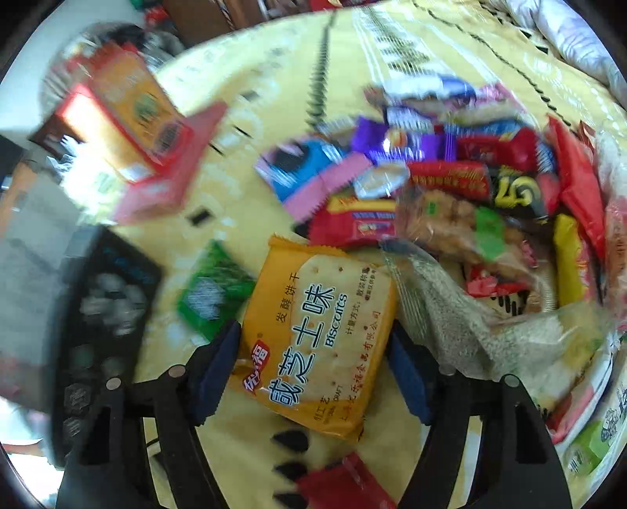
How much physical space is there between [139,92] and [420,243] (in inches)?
10.11

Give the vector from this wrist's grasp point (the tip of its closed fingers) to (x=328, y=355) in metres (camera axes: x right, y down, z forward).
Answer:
(0.005, 0.001, -0.038)

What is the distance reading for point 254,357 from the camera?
9.7 cm

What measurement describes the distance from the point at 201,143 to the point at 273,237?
0.177 meters

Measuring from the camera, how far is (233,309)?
0.126 metres

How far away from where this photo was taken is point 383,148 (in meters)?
0.134

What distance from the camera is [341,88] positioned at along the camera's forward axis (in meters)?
0.217

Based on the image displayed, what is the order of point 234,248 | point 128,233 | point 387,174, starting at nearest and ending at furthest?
point 387,174 < point 234,248 < point 128,233

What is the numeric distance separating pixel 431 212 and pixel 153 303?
7.57 inches

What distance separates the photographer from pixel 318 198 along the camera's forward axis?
0.443 feet

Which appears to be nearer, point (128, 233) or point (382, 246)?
point (382, 246)

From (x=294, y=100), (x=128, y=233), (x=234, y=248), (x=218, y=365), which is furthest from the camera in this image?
(x=294, y=100)

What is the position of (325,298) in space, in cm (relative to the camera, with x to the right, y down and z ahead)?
(0.5, 1.5, 9.7)

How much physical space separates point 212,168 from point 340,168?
129 mm

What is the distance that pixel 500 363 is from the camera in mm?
61

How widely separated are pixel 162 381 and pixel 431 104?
24.4cm

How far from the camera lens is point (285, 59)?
0.288 meters

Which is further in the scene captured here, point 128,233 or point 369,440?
point 128,233

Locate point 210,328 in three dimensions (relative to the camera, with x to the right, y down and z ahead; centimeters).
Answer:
(-5.7, 3.8, 12.2)

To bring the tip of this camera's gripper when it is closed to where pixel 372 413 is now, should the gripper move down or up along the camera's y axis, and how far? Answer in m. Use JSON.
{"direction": "down", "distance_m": 0.038}

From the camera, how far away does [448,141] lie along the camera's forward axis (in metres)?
0.118

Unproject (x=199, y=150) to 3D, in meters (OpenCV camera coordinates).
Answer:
(-0.116, -0.113, 0.208)

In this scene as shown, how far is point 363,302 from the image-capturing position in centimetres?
9.5

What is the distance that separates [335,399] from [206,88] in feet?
1.487

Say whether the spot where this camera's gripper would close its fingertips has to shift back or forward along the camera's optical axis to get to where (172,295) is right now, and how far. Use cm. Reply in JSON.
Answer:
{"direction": "forward", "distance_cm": 2.3}

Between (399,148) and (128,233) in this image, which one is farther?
(128,233)

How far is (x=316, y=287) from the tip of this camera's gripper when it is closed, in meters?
0.039
